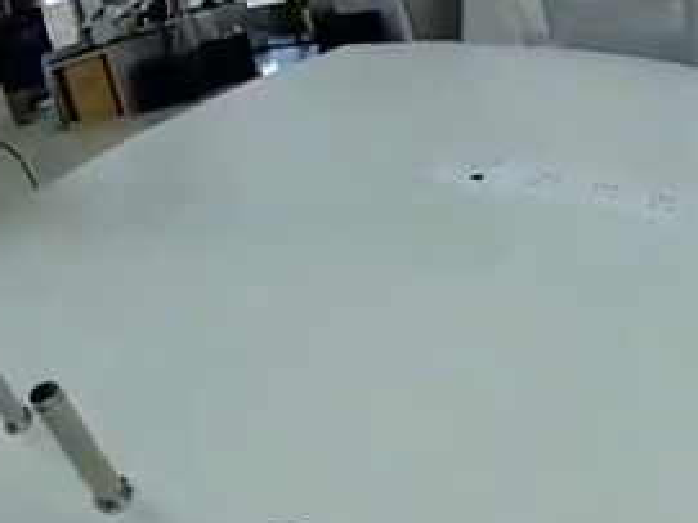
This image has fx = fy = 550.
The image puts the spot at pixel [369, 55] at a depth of 0.939 m.
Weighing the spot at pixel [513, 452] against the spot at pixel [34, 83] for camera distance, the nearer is the spot at pixel [513, 452].
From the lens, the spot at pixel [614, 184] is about 0.357 m away.
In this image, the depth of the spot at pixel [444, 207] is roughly 0.351 m.
